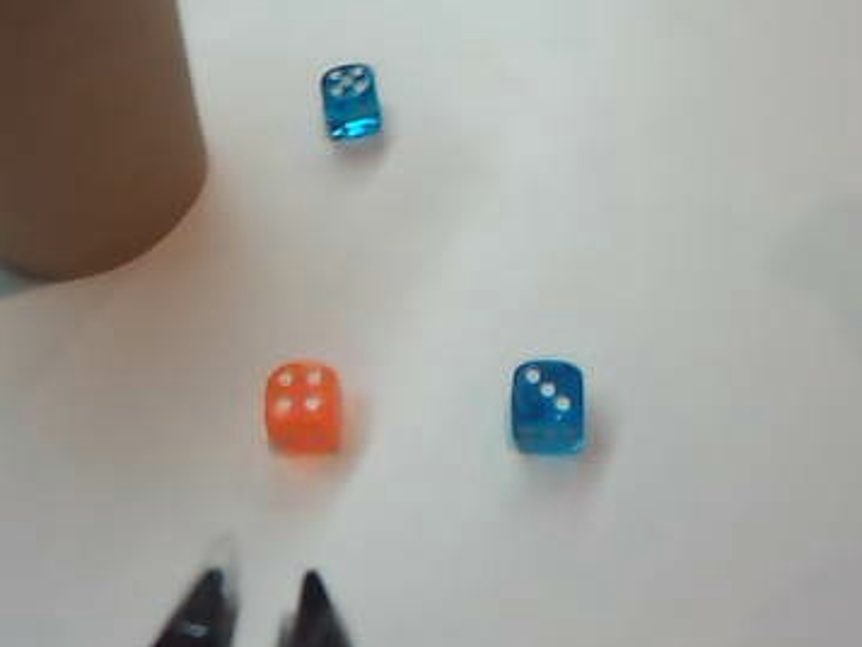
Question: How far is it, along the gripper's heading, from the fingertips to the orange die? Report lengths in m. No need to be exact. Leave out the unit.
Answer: 0.08

